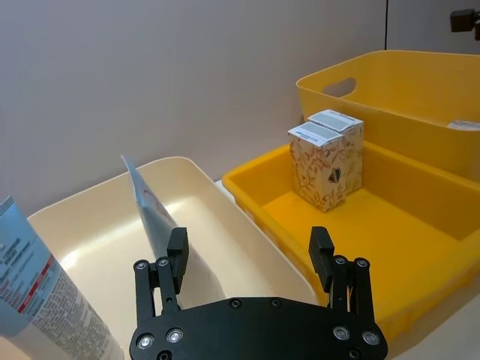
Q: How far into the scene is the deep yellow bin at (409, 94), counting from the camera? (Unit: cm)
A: The deep yellow bin at (409, 94) sits about 51.0 centimeters away.
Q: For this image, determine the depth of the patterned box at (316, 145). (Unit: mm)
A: 327 millimeters or so.
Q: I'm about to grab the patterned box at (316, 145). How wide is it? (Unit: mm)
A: About 65 millimeters, judging by the image.
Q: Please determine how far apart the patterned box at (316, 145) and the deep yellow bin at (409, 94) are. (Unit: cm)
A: roughly 30.1 centimeters
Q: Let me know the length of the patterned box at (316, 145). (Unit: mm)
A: 108 millimeters or so.
